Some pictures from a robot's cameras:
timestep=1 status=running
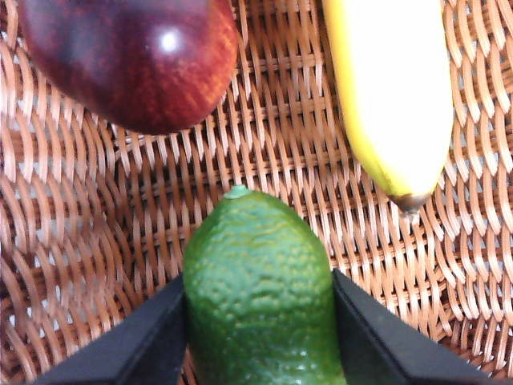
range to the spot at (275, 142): 16 cm.
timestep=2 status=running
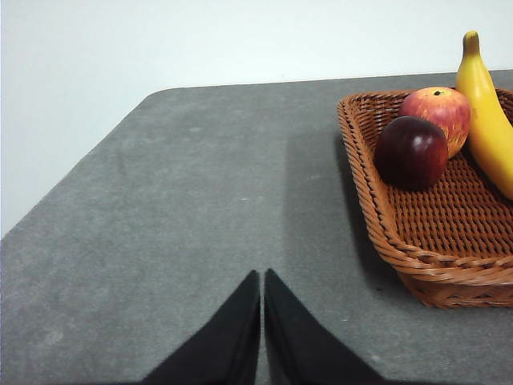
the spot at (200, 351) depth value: 8 cm.
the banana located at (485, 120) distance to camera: 36 cm.
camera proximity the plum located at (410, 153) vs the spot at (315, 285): The spot at (315, 285).
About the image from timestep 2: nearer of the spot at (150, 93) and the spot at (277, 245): The spot at (277, 245).
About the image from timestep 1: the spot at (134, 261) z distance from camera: 15 cm.
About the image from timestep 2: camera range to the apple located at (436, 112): 35 cm.
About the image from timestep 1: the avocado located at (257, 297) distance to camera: 9 cm.
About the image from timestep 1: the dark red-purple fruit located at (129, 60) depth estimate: 10 cm.
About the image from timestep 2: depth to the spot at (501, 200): 32 cm.
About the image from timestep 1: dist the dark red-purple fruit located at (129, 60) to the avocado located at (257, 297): 7 cm.
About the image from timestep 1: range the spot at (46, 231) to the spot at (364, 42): 12 cm.
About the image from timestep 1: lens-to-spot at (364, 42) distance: 13 cm.
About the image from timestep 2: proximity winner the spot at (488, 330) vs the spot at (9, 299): The spot at (488, 330).
